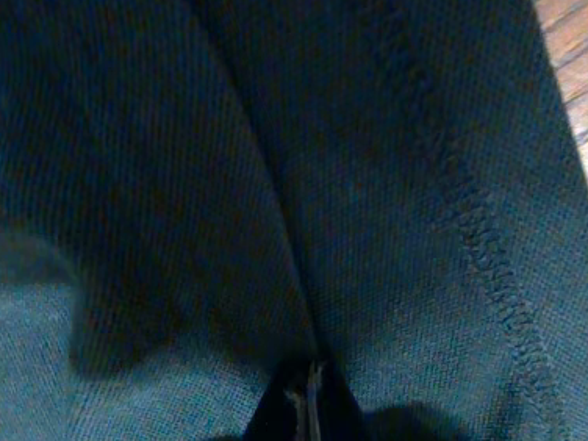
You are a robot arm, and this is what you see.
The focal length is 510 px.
[request] Depth estimate for the spot at x=16, y=118, please. Round it.
[reply] Around 7 cm
[request] Guess how far the spot at x=22, y=247 is from the lens. Round it.
[reply] Around 8 cm
[request] When you look at this picture and think about how far things are from the camera, which would you say is nearer, the spot at x=66, y=412 or the spot at x=38, y=157?
[reply] The spot at x=38, y=157
[request] Can you estimate how far the spot at x=22, y=247 is from the spot at x=333, y=285? Round it.
[reply] Around 5 cm
[request] I want to know how far the spot at x=496, y=94 is from the camera. Round it.
[reply] Around 7 cm
